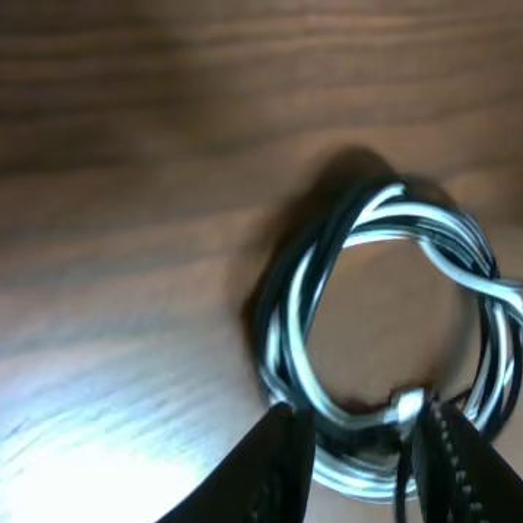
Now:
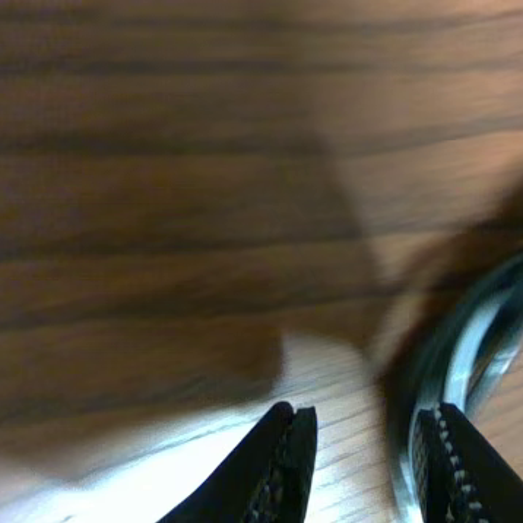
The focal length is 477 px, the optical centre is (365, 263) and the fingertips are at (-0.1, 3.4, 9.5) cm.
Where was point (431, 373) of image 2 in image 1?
[277, 305]
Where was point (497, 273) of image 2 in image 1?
[314, 231]
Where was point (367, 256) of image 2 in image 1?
[216, 229]
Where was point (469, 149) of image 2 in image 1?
[286, 145]
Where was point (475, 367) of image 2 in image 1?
[307, 297]
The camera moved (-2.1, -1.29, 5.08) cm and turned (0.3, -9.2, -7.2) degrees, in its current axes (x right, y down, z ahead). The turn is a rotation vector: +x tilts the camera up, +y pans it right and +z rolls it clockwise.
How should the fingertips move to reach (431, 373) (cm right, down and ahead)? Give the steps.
In image 1: (277, 305)
Lens distortion: small
Without the rotation = (277, 305) rotated by (-0.3, 9.2, 7.2) degrees = (350, 300)
Disparity in x = 350 - 431 = -81 px
Pixels from centre = 350 - 365 = -15 px
Depth = (focal length * move right - pixels from centre * move ahead) / disparity = (477 * (-2.1) - (-15) * 5.08) / (-81) = (-1001.7 - (-76.2)) / (-81) = -925.5 / (-81) = 11.4 cm
Right of the camera = (x - centre x) * depth / focal length = (431 - 365) * 11.4 / 477 = 1.6 cm
Down from the camera = (y - centre y) * depth / focal length = (373 - 263) * 11.4 / 477 = 2.6 cm
Offset = (right, down, depth) - fingertips = (1.6, 2.6, 11.4) - (-0.1, 3.4, 9.5) = (1.7, -0.8, 1.9) cm
Is that point where the fingertips would close? no
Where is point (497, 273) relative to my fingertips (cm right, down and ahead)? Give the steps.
In image 1: (314, 231)
Lens distortion: small
Without the rotation = (314, 231) rotated by (-0.3, 9.2, 7.2) degrees = (395, 232)
Disparity in x = 395 - 497 = -102 px
Pixels from centre = 395 - 365 = 30 px
Depth = (focal length * move right - pixels from centre * move ahead) / disparity = (477 * (-2.1) - 30 * 5.08) / (-102) = (-1001.7 - 152.4) / (-102) = -1154.1 / (-102) = 11.3 cm
Right of the camera = (x - centre x) * depth / focal length = (497 - 365) * 11.3 / 477 = 3.1 cm
Down from the camera = (y - centre y) * depth / focal length = (273 - 263) * 11.3 / 477 = 0.2 cm
Offset = (right, down, depth) - fingertips = (3.1, 0.2, 11.3) - (-0.1, 3.4, 9.5) = (3.2, -3.2, 1.8) cm
Is that point where the fingertips would close? no
